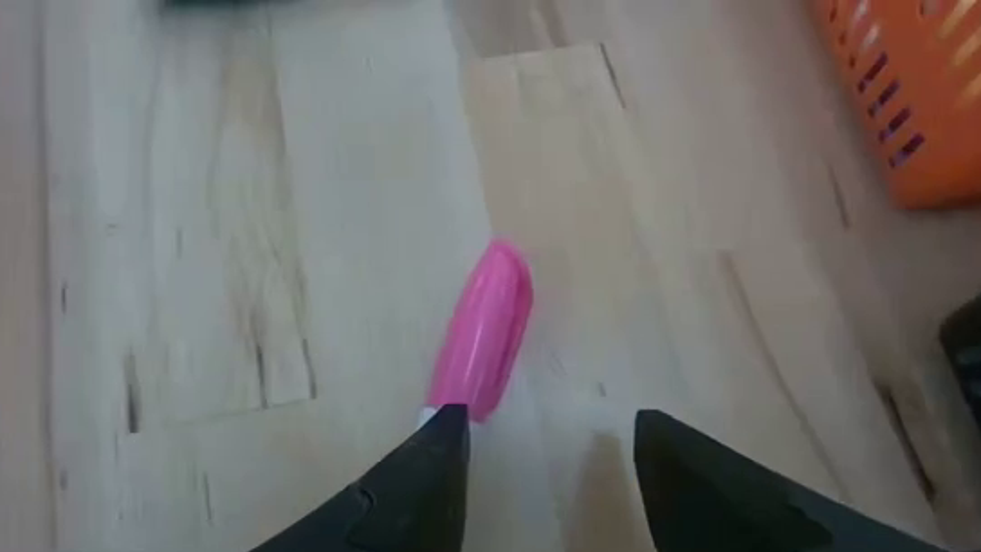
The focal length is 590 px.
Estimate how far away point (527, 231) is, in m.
0.116
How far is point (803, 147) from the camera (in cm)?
12.5
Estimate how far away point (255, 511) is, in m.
0.102
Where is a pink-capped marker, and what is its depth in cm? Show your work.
Location: (495, 307)
Edges: (450, 329), (517, 351)
Span in pixels = sqrt((517 - 450)^2 + (351 - 329)^2) = 71 px
Real span ≈ 1.3 cm
Depth = focal length * real span / span in pixels = 590 * 1.3 / 71 = 10.8 cm
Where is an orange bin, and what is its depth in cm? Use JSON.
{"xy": [967, 127], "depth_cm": 10.8}
